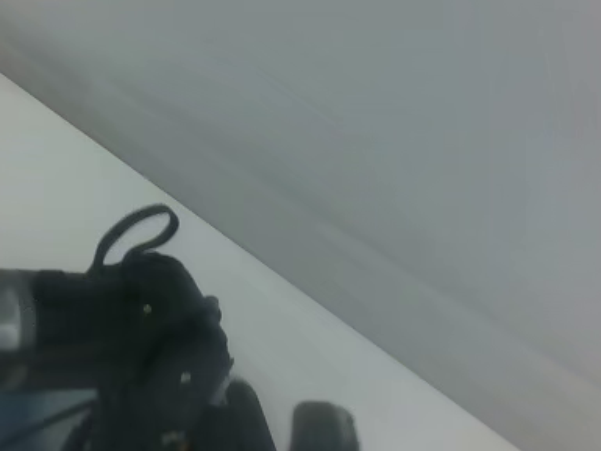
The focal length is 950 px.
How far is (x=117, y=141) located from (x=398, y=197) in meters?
0.358

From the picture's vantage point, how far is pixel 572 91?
65.1cm

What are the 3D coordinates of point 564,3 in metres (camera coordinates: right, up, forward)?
(0.166, 0.141, 0.617)

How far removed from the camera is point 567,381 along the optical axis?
0.816 meters

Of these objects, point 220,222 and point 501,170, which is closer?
point 501,170

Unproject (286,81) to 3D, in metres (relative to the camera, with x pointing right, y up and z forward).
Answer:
(-0.012, 0.123, 0.808)

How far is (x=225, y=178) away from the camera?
940mm

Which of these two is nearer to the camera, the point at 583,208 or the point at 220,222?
the point at 583,208

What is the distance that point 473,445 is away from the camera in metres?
0.788

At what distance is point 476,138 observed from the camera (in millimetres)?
721

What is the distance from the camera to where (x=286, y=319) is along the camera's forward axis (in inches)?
33.20

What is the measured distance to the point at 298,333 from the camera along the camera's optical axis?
83.5cm

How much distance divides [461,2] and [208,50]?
0.873 ft

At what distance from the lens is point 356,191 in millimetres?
835

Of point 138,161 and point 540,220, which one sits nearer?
point 540,220

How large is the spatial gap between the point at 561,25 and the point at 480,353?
0.338 m

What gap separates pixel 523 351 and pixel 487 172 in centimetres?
18.1

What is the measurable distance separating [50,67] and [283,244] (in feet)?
1.063

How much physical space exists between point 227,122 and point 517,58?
0.313m

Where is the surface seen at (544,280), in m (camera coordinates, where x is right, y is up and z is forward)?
(0.190, -0.043, 0.764)

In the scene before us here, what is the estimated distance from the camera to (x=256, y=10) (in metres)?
0.781
